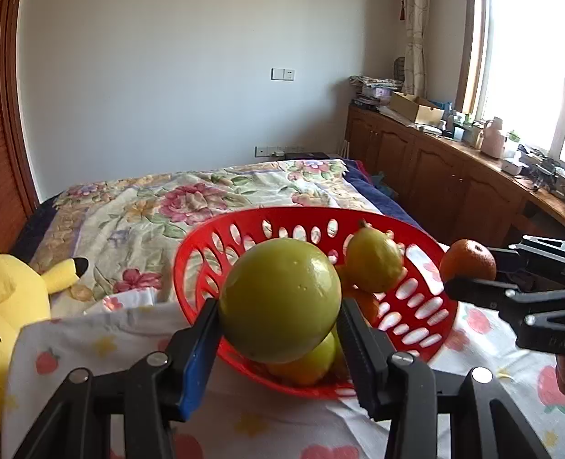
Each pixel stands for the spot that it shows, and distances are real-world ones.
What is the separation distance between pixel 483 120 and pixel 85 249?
7.376 feet

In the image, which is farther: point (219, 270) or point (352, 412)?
point (219, 270)

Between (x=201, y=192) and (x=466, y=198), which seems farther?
(x=466, y=198)

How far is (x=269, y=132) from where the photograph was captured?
1996 millimetres

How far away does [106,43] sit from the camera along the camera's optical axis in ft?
3.959

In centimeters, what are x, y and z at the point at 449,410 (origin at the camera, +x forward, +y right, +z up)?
(6.2, 5.2, -5.6)

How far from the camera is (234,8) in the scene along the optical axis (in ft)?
4.535

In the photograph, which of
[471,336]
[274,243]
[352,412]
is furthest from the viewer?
[471,336]

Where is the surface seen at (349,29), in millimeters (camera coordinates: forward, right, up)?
(1677, 503, 1516)

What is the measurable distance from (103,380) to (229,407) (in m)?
0.174

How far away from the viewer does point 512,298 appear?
122 millimetres

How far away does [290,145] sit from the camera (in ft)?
6.935

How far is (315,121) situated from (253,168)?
1039 millimetres

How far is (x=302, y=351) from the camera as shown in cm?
9.9

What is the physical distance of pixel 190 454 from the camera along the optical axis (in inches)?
6.32

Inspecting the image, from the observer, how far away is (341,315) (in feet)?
0.363

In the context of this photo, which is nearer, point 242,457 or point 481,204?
point 242,457

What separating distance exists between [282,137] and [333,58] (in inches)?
29.41

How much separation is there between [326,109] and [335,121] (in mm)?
132

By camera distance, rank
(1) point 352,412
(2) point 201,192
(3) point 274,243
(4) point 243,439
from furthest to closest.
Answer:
(2) point 201,192 → (1) point 352,412 → (4) point 243,439 → (3) point 274,243

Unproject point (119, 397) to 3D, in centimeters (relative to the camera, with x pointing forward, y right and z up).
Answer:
(6.1, -4.8, -4.9)

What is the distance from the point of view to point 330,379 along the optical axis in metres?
0.199

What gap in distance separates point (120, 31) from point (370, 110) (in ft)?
6.028
